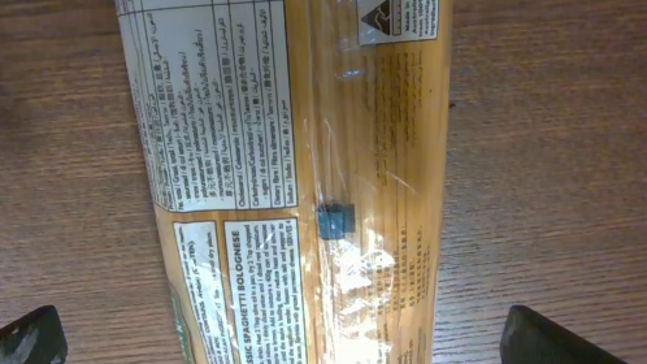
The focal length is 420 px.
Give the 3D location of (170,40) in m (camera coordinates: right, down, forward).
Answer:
(-0.034, -0.031, 0.090)

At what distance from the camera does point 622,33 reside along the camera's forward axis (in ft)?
0.47

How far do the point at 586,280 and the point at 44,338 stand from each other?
0.18 metres

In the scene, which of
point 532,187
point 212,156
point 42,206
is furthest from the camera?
point 532,187

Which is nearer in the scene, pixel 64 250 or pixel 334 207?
pixel 334 207

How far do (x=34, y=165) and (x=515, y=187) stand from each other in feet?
0.53

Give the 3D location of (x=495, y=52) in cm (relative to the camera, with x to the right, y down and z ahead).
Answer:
(5.4, -4.1, 13.7)

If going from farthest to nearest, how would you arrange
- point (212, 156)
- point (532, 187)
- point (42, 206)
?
point (532, 187) > point (42, 206) > point (212, 156)

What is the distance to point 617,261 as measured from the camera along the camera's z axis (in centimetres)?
17.2

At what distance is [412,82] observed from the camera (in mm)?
104

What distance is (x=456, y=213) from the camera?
0.502 ft

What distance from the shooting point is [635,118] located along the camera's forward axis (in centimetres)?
15.3

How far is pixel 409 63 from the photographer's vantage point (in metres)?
0.10

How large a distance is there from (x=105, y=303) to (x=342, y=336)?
0.09 metres

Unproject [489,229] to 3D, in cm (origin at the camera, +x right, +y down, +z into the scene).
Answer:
(5.9, 1.7, 15.7)

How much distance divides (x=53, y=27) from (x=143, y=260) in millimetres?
77

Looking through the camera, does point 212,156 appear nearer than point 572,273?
Yes

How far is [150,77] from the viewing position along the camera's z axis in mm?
94

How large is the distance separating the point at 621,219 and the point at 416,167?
0.10 m

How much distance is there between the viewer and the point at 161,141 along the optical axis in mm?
99

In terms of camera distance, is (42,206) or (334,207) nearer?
(334,207)

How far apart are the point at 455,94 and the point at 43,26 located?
0.412 ft

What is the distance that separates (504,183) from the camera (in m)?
0.15
